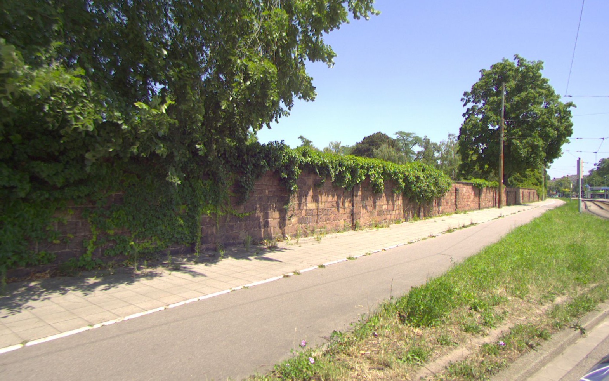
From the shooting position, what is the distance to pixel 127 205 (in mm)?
6559

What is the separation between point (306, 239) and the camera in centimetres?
1047

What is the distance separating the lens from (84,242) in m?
5.98

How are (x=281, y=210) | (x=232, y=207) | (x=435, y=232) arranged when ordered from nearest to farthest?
(x=232, y=207)
(x=281, y=210)
(x=435, y=232)

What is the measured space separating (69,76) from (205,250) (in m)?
4.45

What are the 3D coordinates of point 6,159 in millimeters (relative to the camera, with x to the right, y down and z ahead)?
(-4042, -400, 5012)

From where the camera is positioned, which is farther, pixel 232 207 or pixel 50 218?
pixel 232 207

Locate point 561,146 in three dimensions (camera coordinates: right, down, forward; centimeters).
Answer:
(2844, -473, 4438)

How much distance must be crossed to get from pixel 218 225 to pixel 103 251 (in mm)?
2451

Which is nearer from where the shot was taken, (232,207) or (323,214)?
(232,207)

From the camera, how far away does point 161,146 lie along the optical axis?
5295mm

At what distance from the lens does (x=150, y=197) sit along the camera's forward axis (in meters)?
6.87

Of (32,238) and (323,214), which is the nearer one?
(32,238)

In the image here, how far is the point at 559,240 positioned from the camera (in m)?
10.9

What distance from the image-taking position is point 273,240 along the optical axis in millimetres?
9690

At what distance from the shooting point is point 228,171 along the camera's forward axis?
8.59m

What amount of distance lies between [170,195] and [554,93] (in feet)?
154

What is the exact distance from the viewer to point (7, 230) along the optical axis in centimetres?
495

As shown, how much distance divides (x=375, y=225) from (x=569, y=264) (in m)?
7.83

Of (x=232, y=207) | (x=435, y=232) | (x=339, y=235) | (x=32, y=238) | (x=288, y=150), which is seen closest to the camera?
(x=32, y=238)

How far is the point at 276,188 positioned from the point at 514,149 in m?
39.9

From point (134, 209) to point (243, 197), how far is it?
8.58 ft

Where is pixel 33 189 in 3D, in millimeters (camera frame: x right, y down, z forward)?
(-3858, -12, 5274)
